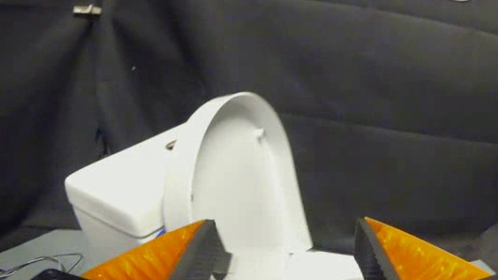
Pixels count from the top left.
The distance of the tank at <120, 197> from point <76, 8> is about eighty-nine centimetres.
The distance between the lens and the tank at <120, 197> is twenty-eight centimetres.
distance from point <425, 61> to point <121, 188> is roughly seventy-eight centimetres
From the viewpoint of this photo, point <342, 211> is ninety-three centimetres away.
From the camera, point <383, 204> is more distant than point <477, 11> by twenty-eight centimetres.
